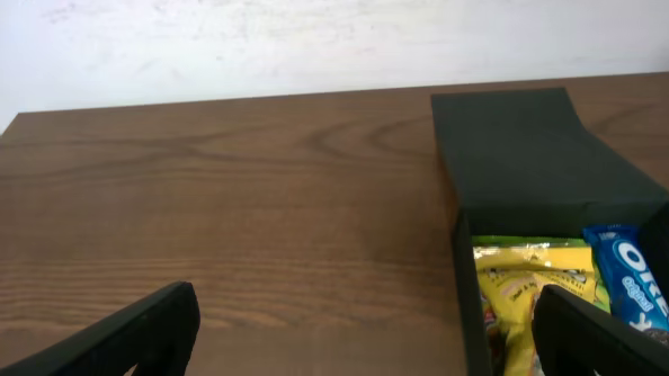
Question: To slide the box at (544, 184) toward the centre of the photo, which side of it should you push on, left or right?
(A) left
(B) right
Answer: (B) right

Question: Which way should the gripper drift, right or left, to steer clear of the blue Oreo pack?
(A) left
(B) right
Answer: (A) left

